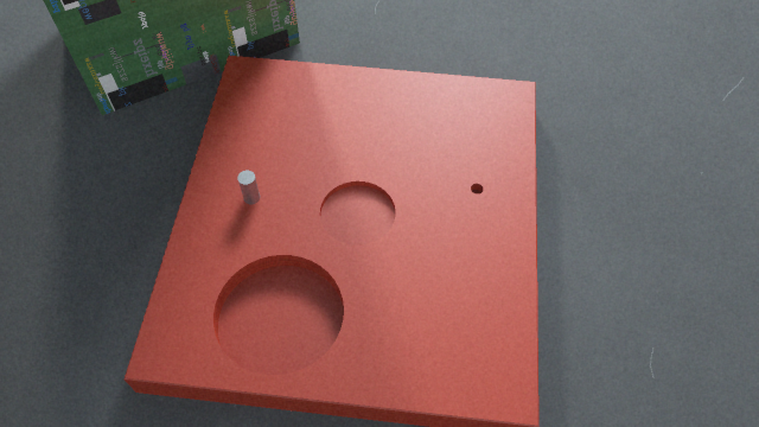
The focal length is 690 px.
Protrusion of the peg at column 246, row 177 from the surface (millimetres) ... 14mm
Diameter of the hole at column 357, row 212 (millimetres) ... 30mm
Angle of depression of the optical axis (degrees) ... 58°
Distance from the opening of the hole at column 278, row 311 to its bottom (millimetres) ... 9mm
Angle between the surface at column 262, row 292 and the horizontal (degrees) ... 0°
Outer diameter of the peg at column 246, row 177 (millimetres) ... 7mm
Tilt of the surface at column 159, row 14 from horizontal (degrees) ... 90°
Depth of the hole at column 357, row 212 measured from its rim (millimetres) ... 3mm
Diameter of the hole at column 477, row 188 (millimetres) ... 5mm
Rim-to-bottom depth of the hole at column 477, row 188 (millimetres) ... 4mm
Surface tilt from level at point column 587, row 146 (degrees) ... 0°
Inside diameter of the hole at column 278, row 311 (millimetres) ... 48mm
